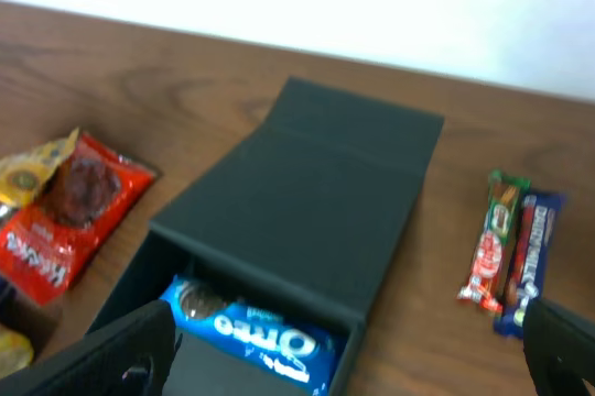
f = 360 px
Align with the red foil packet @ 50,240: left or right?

left

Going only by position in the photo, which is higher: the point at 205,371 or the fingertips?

the fingertips

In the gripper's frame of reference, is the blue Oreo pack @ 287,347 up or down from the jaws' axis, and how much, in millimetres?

down: 163 millimeters

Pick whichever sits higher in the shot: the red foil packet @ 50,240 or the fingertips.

the red foil packet @ 50,240

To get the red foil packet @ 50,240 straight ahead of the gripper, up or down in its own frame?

down

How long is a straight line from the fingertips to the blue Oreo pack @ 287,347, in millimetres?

221 millimeters

